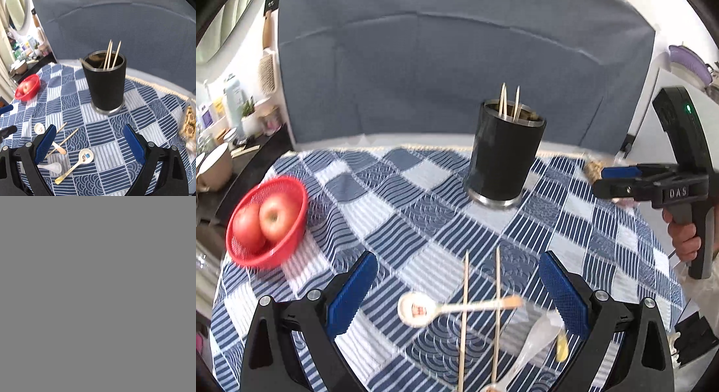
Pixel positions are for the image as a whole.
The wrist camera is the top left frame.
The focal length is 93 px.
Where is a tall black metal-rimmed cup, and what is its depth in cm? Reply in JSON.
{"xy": [105, 84], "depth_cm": 20.1}
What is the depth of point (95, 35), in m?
0.350
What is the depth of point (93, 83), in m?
0.212
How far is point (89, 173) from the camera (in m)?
0.192
